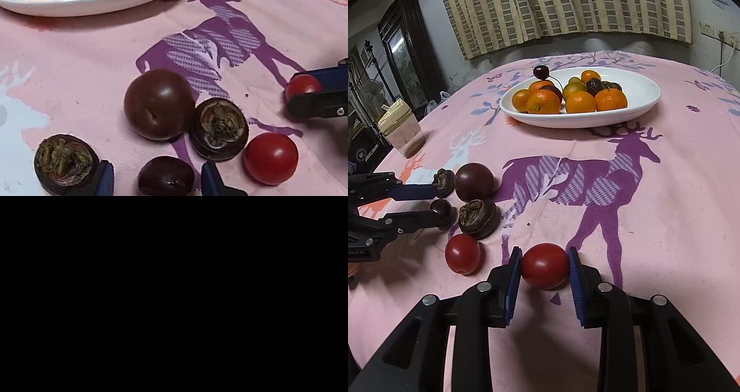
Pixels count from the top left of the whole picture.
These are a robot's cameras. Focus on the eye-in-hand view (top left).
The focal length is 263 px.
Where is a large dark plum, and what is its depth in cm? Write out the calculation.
Position in the image: (159, 104)
Edge pixels: (147, 139), (170, 70)
Size in pixels = sqrt((170 - 147)^2 + (139 - 70)^2) = 73 px
Real size ≈ 4.0 cm
Depth = focal length * real size / size in pixels = 263 * 4.0 / 73 = 14.4 cm
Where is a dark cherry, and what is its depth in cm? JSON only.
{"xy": [166, 183], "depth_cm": 11.9}
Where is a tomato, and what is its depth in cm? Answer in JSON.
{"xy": [303, 84], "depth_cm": 16.9}
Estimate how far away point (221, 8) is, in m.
0.26
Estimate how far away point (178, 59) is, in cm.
20.0
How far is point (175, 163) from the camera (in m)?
0.13
